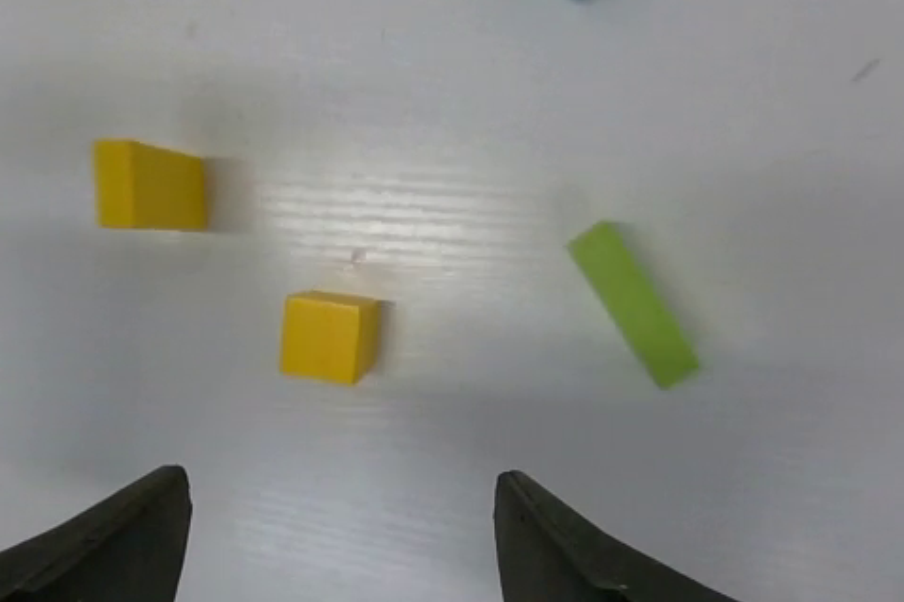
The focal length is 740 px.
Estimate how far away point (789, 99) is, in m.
0.204
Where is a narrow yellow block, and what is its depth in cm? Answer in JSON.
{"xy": [148, 185], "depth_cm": 21.5}
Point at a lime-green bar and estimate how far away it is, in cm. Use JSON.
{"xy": [650, 331], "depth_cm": 20.3}
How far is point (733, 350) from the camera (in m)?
0.221
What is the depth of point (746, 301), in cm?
21.7
